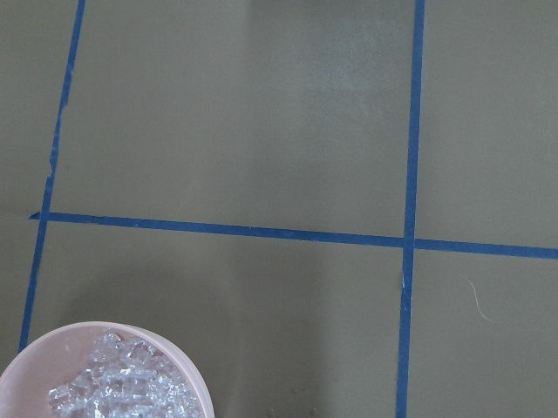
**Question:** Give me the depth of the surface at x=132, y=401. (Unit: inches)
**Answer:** Approximately 14.9 inches.

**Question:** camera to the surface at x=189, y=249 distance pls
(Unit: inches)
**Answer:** Approximately 17.1 inches.

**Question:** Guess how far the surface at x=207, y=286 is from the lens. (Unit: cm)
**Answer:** Approximately 42.7 centimetres.

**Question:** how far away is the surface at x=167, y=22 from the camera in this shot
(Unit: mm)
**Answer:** Approximately 479 millimetres.

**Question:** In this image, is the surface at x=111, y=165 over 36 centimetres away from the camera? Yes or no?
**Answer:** Yes.

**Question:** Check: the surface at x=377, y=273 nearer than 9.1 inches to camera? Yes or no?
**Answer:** No.

